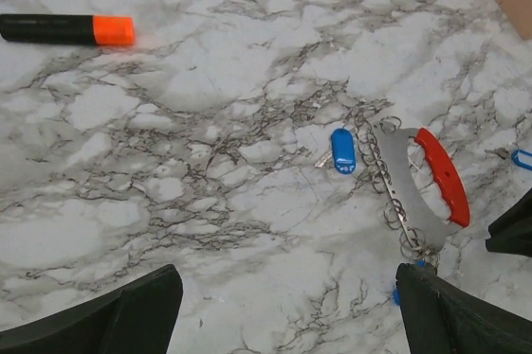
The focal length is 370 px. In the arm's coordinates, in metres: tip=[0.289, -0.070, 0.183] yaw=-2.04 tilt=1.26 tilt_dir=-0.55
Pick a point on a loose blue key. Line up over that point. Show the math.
Loose blue key: at (342, 150)
Where the gripper would land: (247, 323)
Error right in the picture ~ 0.084 m
Error up in the picture ~ 0.168 m
Picture right, in the arm's axes = (cos(yaw), sin(yaw)) = (cos(-2.04), sin(-2.04)) = (-0.452, -0.892)
Picture up, in the arm's axes = (-sin(yaw), cos(yaw)) = (0.892, -0.452)
Move = error right * picture right + error up * picture up = 0.084 * (-0.452, -0.892) + 0.168 * (0.892, -0.452) = (0.112, -0.151) m
New position = tip + move = (0.289, -0.070) + (0.112, -0.151) = (0.401, -0.221) m
Distance to move = sqrt(0.112**2 + (-0.151)**2) = 0.188 m
Lined up already (within 0.02 m)? 0.188 >= 0.02, so no
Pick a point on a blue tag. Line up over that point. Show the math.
Blue tag: at (528, 161)
Where the gripper would land: (247, 323)
Error right in the picture ~ 0.320 m
Error up in the picture ~ 0.194 m
Picture right, in the arm's axes = (cos(yaw), sin(yaw)) = (cos(-2.04), sin(-2.04)) = (-0.452, -0.892)
Picture up, in the arm's axes = (-sin(yaw), cos(yaw)) = (0.892, -0.452)
Move = error right * picture right + error up * picture up = 0.320 * (-0.452, -0.892) + 0.194 * (0.892, -0.452) = (0.028, -0.373) m
New position = tip + move = (0.289, -0.070) + (0.028, -0.373) = (0.317, -0.443) m
Distance to move = sqrt(0.028**2 + (-0.373)**2) = 0.374 m
Lined up already (within 0.02 m)? 0.374 >= 0.02, so no
